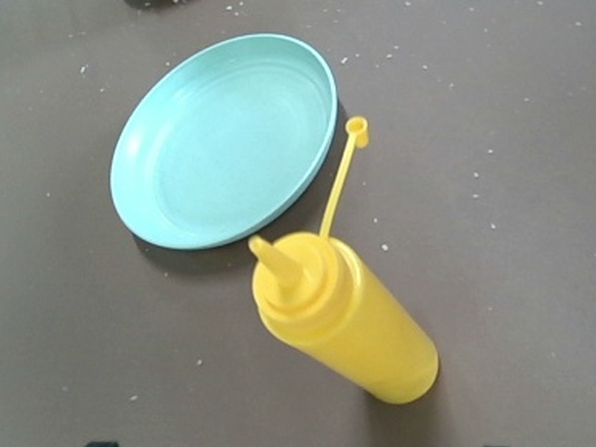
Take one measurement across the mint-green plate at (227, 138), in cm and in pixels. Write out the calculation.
Actual size ≈ 19.6 cm
Edge pixels: (134, 233), (315, 52)
Apparent size = √((315 - 134)² + (233 - 52)²) = 256 px
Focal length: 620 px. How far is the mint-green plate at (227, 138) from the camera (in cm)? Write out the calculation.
Distance from the camera = focal length · actual size / apparent size = 620 · 19.6 / 256 = 47.5 cm
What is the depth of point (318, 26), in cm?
53.2
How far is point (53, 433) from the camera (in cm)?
43.5
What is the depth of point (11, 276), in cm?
52.6
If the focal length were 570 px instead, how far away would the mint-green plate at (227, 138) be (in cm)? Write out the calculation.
Distance from the camera = focal length · actual size / apparent size = 570 · 19.6 / 256 = 43.6 cm
